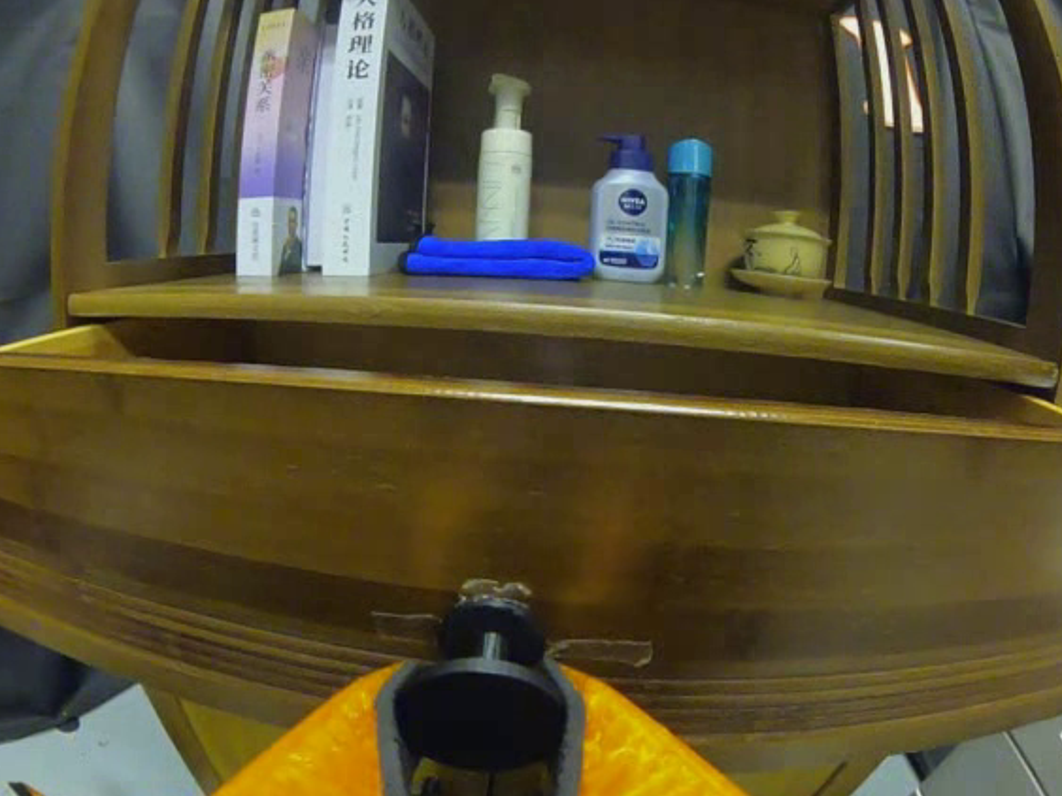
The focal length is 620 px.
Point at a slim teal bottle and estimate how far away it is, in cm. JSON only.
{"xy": [687, 155], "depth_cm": 42.5}
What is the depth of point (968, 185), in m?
0.278
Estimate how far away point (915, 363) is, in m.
0.232
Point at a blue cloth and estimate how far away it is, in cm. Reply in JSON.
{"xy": [536, 259], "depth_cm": 41.6}
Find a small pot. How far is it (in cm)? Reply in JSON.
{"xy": [779, 246], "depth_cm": 44.1}
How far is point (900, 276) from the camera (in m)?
0.382
